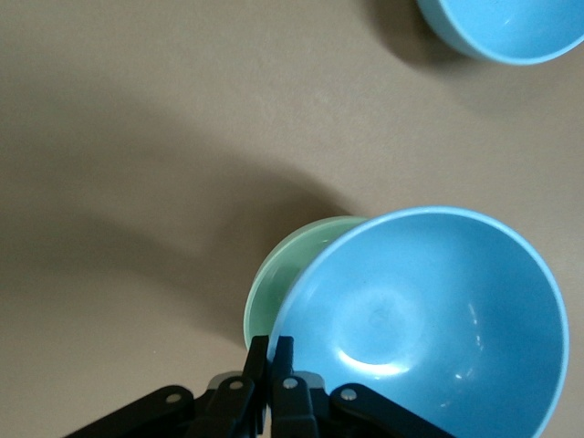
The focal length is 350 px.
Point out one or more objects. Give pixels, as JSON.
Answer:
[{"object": "green bowl", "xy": [286, 274]}]

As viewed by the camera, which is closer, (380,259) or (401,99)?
(380,259)

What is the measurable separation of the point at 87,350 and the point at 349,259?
0.701ft

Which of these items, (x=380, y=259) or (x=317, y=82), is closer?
(x=380, y=259)

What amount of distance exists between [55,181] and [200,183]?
89 mm

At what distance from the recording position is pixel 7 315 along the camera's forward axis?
9.42 inches

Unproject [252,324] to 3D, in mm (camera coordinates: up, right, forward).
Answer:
(-62, -26, 216)

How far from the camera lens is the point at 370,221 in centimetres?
13.6

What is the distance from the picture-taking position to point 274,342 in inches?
5.33

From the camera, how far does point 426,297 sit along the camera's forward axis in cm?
18.4

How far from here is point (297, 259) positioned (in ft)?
0.69

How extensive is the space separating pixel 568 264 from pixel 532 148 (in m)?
0.12

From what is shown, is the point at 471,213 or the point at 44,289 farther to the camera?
the point at 44,289

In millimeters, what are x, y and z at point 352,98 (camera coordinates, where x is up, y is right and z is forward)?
(86, 40, 244)

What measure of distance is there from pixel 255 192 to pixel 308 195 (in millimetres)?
39

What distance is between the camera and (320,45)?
0.23 metres

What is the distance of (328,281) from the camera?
0.563 ft

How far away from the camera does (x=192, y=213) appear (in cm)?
24.5
